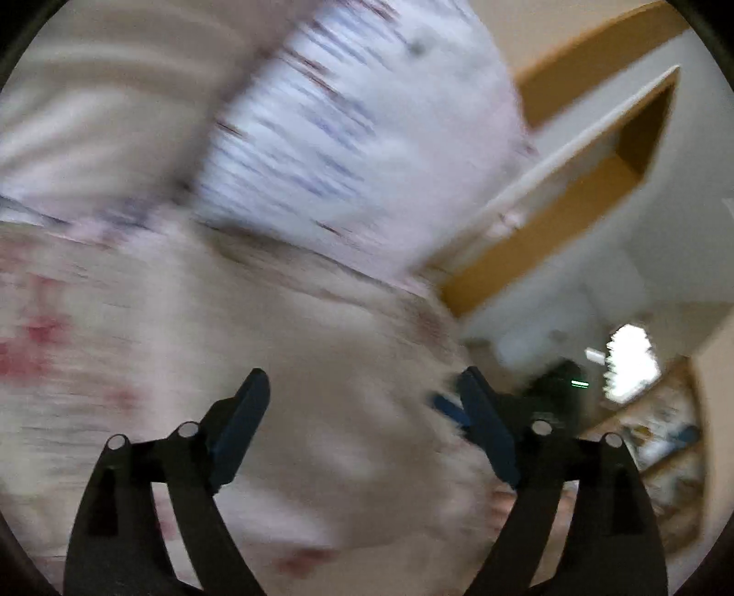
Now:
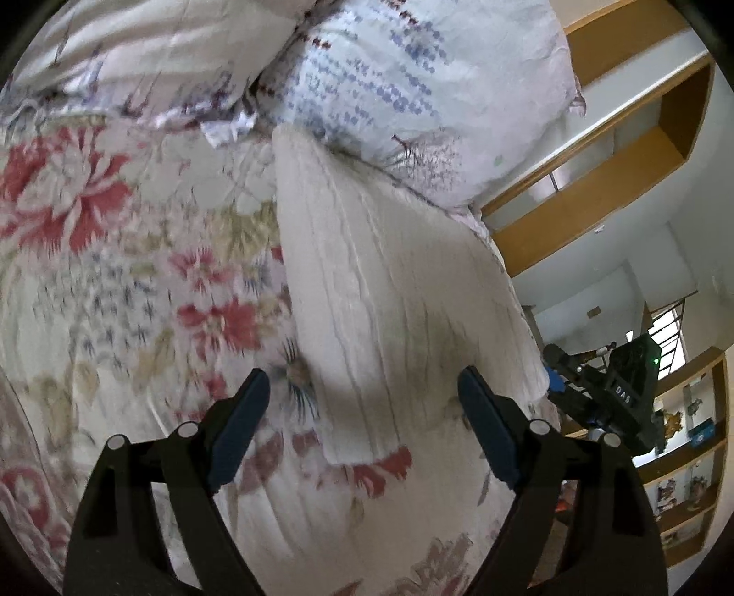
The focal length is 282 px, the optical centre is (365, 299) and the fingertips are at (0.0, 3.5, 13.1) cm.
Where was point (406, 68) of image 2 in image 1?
[332, 155]
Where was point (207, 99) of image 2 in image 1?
[116, 204]
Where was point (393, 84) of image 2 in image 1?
[317, 173]
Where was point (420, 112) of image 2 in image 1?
[347, 196]
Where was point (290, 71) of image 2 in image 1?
[213, 170]
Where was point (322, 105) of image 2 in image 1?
[244, 202]
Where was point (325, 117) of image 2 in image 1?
[248, 213]
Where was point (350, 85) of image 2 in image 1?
[271, 179]
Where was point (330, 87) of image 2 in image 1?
[250, 183]
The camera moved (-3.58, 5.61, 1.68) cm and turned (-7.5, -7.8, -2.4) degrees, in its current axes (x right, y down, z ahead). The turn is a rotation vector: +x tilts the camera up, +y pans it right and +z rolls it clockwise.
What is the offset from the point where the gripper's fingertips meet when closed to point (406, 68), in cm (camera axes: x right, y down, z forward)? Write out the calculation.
Match in image 1: (332, 155)
Lens distortion: too large to triangulate
Depth ≈ 20.2 cm
Right of the camera ≈ 4.0 cm
Down from the camera ≈ -22.2 cm
Offset = (right, down, depth) - fingertips = (4.0, -22.2, 20.2) - (0.0, 3.5, 13.1) = (4.0, -25.7, 7.1) cm
Between the fingers? no
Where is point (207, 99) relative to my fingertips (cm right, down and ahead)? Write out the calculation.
Match in image 1: (116, 204)
Lens distortion: too large to triangulate
Depth ≈ 15.0 cm
Right of the camera ≈ -12.2 cm
Down from the camera ≈ -15.4 cm
Offset = (right, down, depth) - fingertips = (-12.2, -15.4, 15.0) - (0.0, 3.5, 13.1) = (-12.2, -18.9, 1.9) cm
Between the fingers? no
